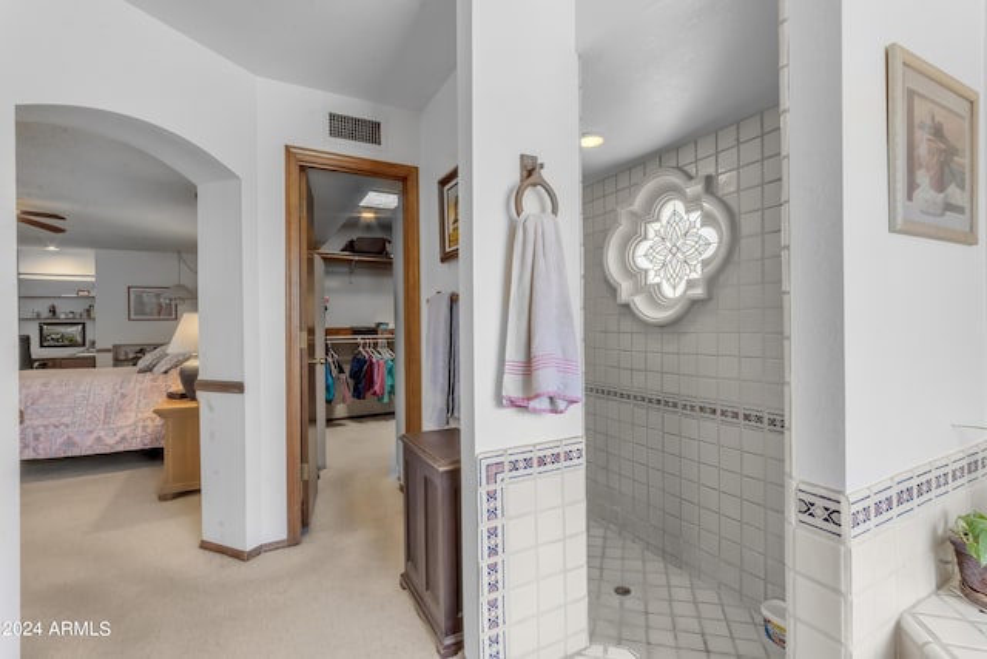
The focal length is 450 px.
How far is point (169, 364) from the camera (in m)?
3.973
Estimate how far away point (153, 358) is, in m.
4.105
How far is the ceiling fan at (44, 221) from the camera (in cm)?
366.6
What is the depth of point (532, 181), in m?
1.437
